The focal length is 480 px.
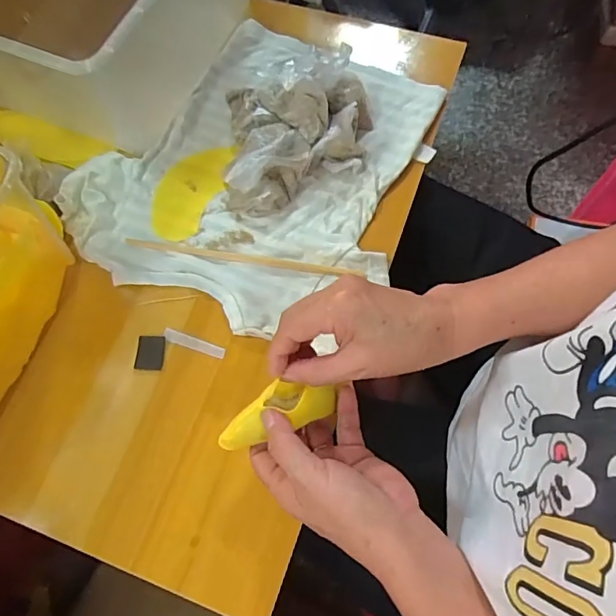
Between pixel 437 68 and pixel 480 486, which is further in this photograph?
pixel 437 68

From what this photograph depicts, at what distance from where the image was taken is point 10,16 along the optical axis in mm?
571

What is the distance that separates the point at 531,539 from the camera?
25.6 cm

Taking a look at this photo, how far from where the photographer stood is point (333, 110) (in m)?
0.486

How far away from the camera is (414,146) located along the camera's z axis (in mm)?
481

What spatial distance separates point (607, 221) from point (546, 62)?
1.952ft

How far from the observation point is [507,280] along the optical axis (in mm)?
351

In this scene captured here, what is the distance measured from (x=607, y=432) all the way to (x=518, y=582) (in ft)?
0.300

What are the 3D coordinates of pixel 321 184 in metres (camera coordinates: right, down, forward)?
(0.013, -0.122, 0.473)

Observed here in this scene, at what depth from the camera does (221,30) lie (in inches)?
21.77

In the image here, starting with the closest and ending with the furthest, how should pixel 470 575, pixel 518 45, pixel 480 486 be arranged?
pixel 470 575 < pixel 480 486 < pixel 518 45

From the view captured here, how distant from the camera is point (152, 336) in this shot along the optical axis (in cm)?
43.2

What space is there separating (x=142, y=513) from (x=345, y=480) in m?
0.184

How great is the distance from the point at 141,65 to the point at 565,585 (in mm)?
548

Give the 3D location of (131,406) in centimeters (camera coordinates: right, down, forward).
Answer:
(-15.0, 8.4, 40.7)

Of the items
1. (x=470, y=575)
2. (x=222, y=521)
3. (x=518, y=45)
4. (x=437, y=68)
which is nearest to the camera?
(x=470, y=575)

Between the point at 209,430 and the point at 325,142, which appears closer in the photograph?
the point at 209,430

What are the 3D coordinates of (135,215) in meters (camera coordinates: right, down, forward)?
(-0.170, -0.091, 0.473)

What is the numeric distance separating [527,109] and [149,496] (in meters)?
1.144

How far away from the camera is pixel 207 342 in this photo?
0.429 m

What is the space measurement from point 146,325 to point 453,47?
450 mm

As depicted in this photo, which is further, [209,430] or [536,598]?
[209,430]

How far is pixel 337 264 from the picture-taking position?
17.44 inches
